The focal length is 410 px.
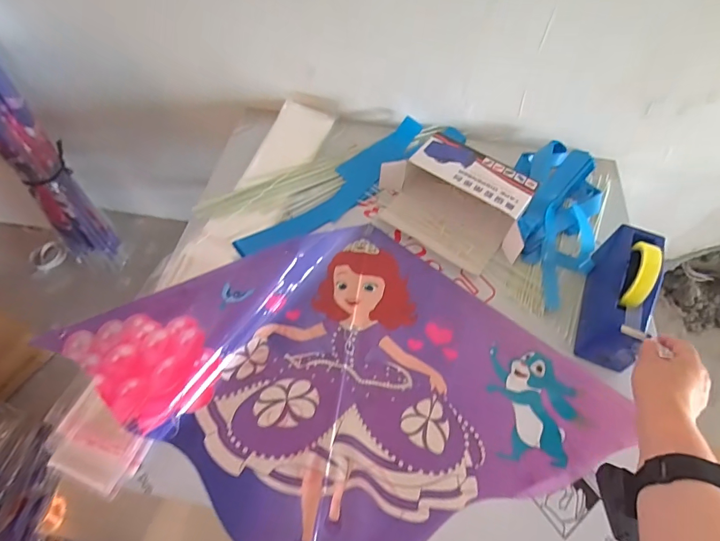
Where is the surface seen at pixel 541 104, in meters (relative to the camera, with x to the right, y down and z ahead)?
(0.356, -0.324, 0.811)

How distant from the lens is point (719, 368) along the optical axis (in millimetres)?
1070

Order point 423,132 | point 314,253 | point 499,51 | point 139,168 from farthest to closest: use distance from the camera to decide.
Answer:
point 139,168, point 423,132, point 499,51, point 314,253

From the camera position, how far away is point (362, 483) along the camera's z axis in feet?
1.703

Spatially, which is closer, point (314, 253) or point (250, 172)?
point (314, 253)

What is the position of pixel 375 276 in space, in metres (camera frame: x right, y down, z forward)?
(0.025, 0.009, 0.682)

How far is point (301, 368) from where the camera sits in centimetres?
59.5

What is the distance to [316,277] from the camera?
26.48 inches

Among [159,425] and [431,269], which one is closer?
[159,425]

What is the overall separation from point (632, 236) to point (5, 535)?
4.106 ft

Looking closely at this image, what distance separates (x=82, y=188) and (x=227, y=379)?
772mm

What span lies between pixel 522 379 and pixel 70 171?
1091 mm

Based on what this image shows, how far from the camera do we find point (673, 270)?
1163mm

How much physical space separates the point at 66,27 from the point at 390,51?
69.5 cm

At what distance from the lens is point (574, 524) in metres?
0.503

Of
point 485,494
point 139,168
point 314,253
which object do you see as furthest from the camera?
point 139,168

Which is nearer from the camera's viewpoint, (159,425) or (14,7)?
(159,425)

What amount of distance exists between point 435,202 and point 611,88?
39.4 centimetres

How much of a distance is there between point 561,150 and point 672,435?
0.593 metres

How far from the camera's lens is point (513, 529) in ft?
1.647

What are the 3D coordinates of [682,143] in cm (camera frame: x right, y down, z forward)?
(63.7, -25.0, 81.7)

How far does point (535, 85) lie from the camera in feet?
2.580

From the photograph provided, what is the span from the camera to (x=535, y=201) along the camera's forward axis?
2.480 ft
